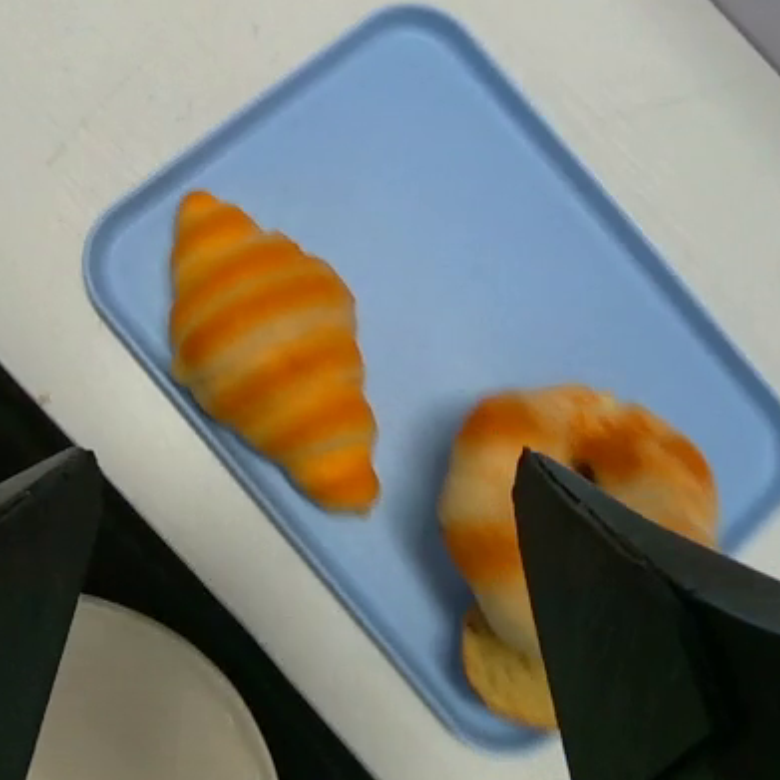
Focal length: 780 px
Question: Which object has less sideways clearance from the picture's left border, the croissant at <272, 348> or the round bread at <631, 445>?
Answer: the croissant

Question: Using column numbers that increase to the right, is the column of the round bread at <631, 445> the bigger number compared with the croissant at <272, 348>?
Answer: yes

